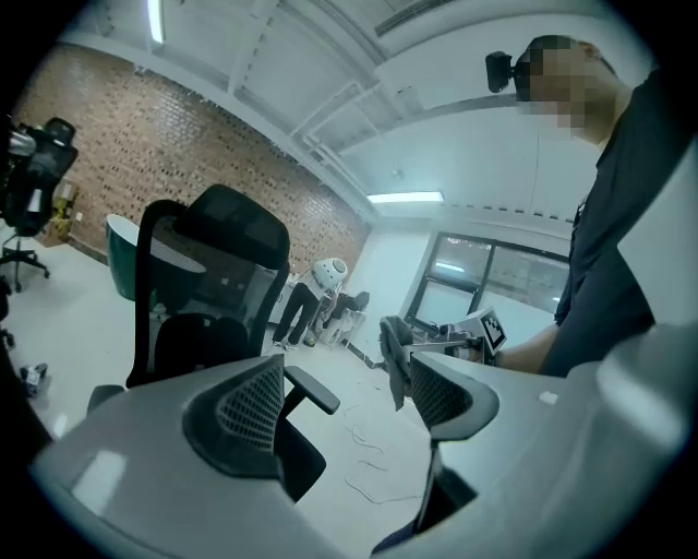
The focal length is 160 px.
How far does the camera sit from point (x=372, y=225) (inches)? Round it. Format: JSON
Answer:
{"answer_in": 139}
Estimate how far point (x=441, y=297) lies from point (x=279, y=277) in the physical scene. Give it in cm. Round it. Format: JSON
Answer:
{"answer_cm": 258}
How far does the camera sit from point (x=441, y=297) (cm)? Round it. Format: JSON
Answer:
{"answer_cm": 248}
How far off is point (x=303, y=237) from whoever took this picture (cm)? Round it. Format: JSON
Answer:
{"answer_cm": 263}
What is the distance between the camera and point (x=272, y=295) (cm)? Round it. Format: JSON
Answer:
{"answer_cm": 61}
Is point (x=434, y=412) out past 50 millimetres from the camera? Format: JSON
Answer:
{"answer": true}
